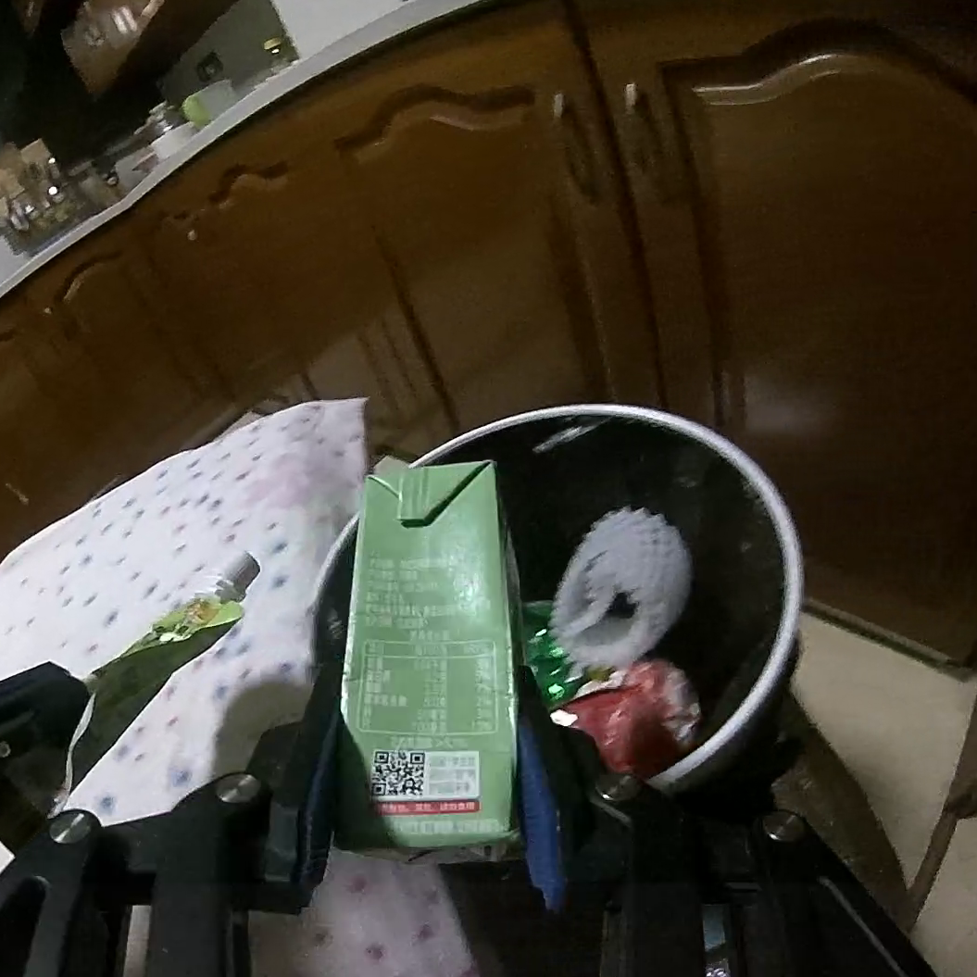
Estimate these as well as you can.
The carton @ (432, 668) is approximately 35 mm in width.
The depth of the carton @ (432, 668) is 108 mm.
